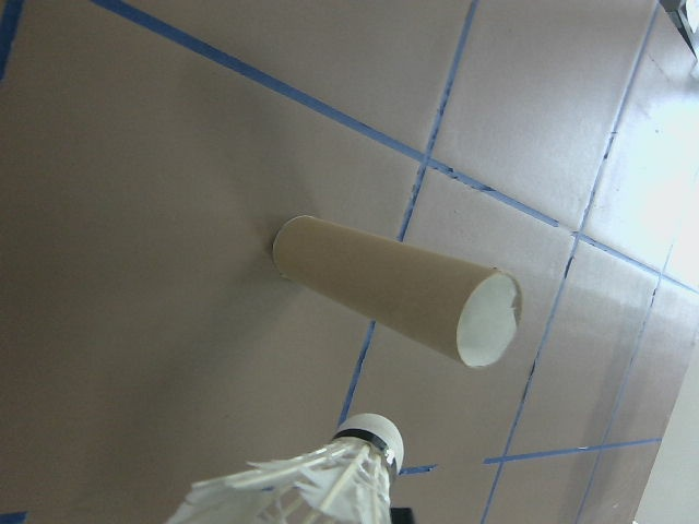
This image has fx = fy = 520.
Could you estimate how far the surface at (457, 277) is from the camera (inches)?

13.0 inches

What distance separates the surface at (679, 237) from the camera (inches)?

42.2 inches

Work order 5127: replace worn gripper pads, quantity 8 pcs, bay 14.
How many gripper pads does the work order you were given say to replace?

The work order says to replace 8 gripper pads.

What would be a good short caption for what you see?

Cardboard tube on a blue-lined surface

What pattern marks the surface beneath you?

A grid of blue lines

what is distance of the point located at (382, 286) to the camera
(in inches)

14.4 inches

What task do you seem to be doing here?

I seem to be reaching toward a cardboard tube, perhaps to pick it up.

